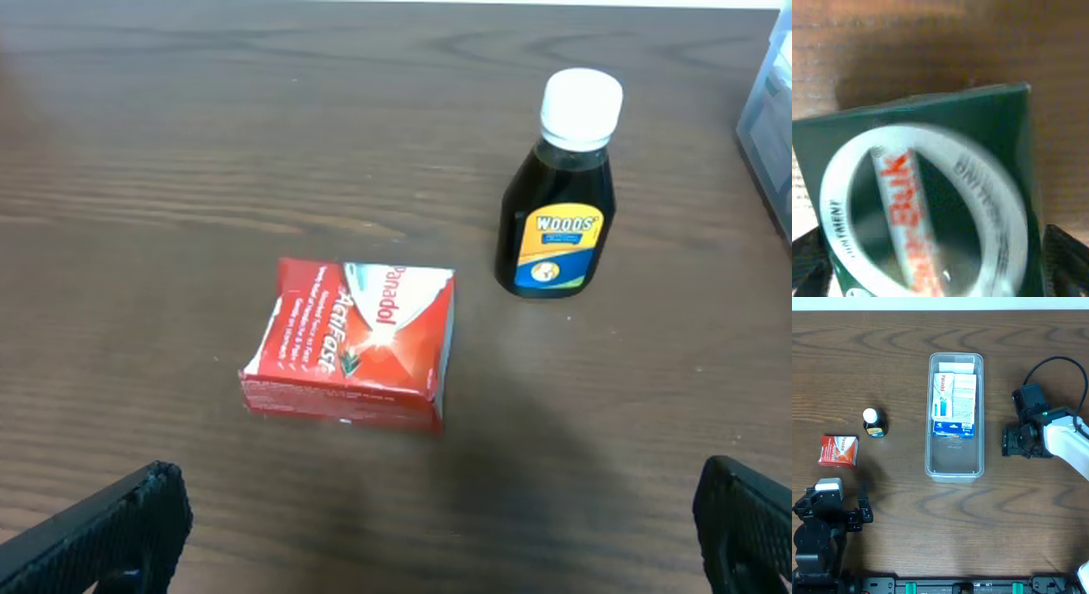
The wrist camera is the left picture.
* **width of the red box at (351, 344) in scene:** 7.7cm.
